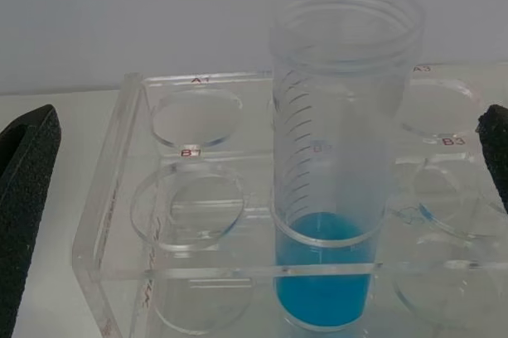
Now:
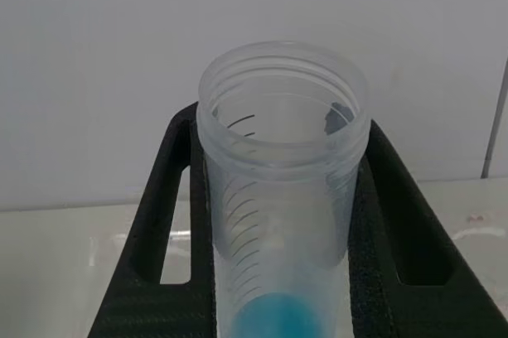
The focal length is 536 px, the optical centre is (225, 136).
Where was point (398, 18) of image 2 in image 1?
out of view
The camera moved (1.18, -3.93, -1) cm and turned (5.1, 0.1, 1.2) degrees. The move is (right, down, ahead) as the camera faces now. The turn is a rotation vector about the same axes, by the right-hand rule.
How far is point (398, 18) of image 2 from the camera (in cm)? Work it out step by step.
In image 1: out of view, so can't triangulate
Depth ≈ 26.1 cm
